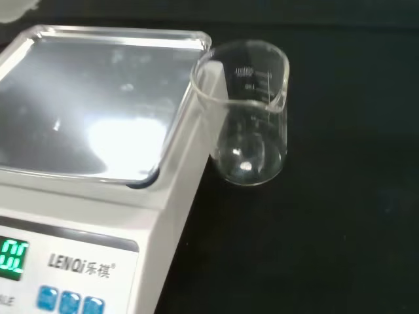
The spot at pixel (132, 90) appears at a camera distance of 30.6 centimetres.
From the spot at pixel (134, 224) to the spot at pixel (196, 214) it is 8.1 centimetres.
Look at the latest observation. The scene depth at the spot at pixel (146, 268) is 24.1 centimetres.
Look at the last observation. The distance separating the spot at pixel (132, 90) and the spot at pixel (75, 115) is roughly 4.5 centimetres.
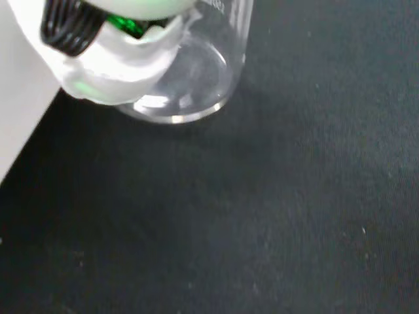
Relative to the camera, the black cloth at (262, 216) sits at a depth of 13.8 centimetres.
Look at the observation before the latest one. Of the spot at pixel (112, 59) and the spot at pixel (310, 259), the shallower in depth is the spot at pixel (310, 259).
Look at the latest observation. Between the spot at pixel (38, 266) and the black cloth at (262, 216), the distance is 7.3 centimetres.
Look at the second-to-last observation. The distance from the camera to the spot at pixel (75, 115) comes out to 29.7 centimetres.
